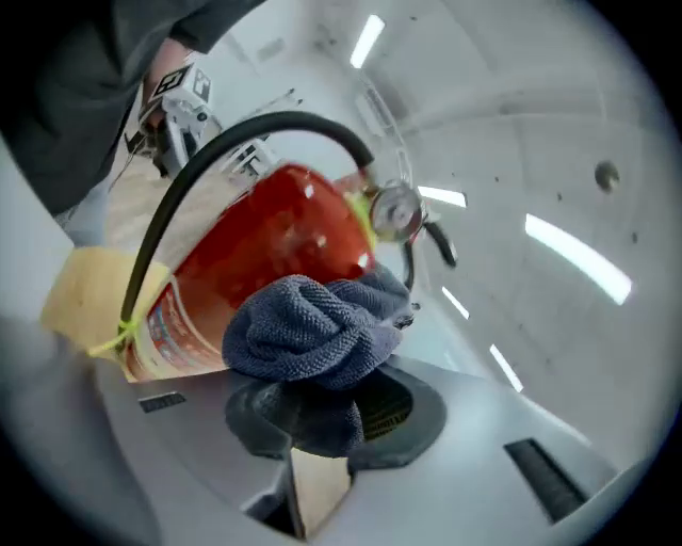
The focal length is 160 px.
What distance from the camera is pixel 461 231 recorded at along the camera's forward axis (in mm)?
3439

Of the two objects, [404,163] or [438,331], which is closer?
[404,163]

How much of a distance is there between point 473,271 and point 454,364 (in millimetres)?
2715

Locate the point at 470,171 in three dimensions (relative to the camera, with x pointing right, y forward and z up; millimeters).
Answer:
(2424, 2180, 1834)

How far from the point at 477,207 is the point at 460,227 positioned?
0.902 metres

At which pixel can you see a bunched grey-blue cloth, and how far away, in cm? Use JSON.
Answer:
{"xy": [309, 325], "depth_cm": 7.6}

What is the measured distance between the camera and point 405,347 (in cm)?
480.5

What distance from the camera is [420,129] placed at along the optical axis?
2308mm

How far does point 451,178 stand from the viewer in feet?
9.045

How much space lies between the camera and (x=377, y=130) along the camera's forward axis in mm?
2813

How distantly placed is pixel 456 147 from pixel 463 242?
241.2cm

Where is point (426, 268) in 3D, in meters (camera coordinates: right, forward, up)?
(2.863, 4.838, 0.091)

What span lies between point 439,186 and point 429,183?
36.4 cm

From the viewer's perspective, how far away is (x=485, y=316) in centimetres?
373.5

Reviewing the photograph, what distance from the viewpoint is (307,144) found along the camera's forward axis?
3210 mm

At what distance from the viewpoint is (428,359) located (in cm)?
416.7

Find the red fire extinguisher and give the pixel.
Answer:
(266, 240)

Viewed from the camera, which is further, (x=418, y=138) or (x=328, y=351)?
(x=418, y=138)
